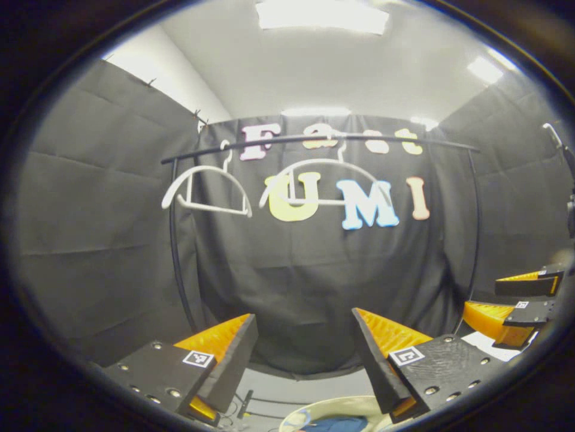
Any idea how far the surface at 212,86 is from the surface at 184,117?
Around 154.5 cm.

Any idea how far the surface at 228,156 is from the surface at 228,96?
Around 199.6 cm.

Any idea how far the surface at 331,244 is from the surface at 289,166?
Around 60.3 cm.

